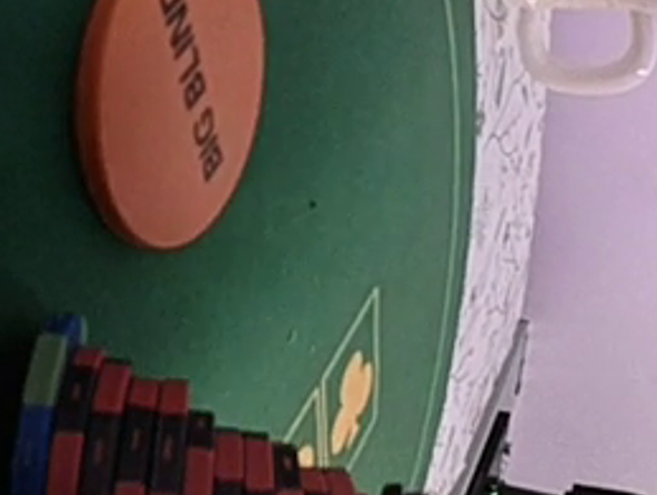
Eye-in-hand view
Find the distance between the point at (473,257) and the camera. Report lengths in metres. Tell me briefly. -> Looking through the camera, the point at (473,257) is about 0.431 m away.
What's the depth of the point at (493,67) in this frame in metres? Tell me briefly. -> The camera sees the point at (493,67) at a depth of 0.400 m.
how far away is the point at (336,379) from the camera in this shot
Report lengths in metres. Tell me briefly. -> From the viewpoint of this photo, the point at (336,379) is 0.235 m away.
